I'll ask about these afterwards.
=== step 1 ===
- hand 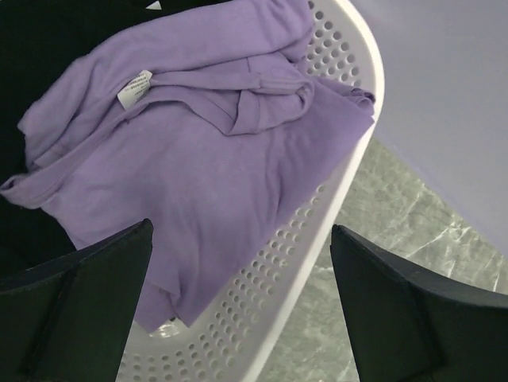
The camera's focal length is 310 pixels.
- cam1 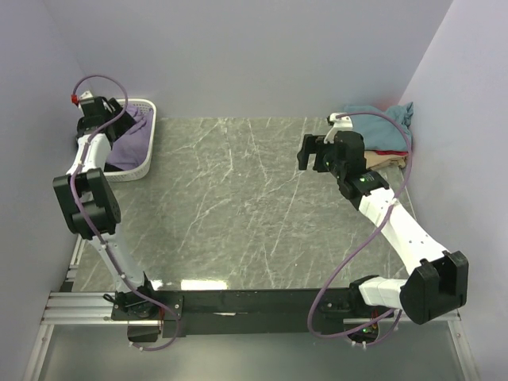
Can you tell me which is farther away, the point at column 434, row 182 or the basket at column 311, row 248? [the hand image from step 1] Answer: The point at column 434, row 182.
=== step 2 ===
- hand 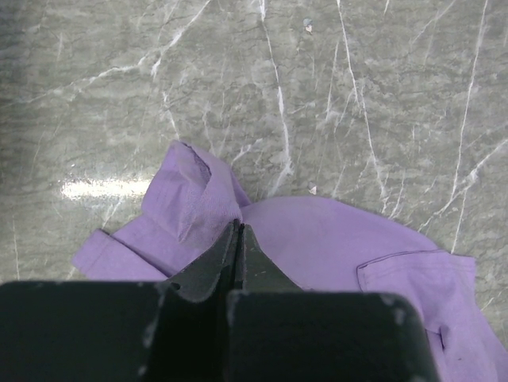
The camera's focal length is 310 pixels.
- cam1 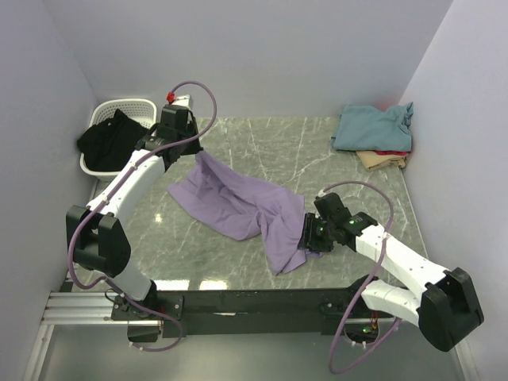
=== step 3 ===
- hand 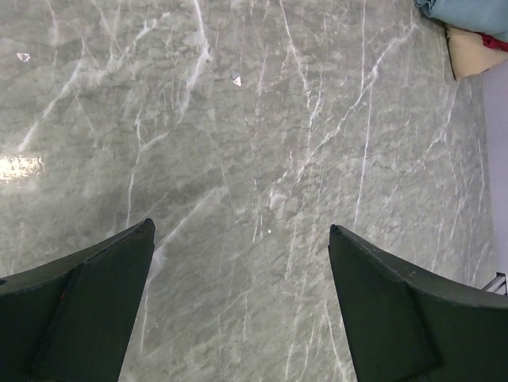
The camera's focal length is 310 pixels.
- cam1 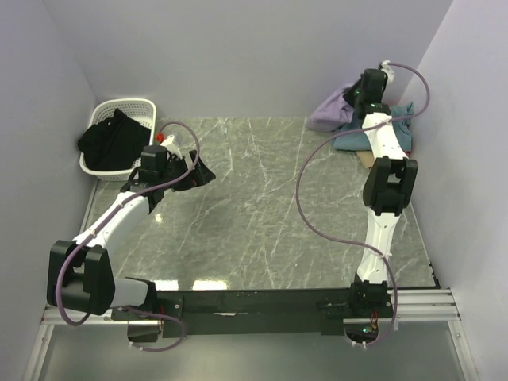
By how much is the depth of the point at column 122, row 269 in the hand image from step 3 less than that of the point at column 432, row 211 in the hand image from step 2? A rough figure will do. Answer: 0.29 m.
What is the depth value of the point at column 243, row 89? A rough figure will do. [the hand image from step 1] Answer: 0.25 m.
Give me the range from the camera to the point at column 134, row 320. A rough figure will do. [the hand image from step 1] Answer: 0.25 m.
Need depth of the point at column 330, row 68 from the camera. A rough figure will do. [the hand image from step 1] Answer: 0.30 m.
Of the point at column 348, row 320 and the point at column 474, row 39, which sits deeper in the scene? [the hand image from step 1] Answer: The point at column 474, row 39.
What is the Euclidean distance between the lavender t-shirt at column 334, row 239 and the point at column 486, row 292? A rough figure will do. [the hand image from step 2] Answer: 0.24 m.
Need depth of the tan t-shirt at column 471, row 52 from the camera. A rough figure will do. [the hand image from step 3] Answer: 0.54 m.
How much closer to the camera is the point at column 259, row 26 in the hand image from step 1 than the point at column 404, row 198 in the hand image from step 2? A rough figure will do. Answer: 0.14 m.
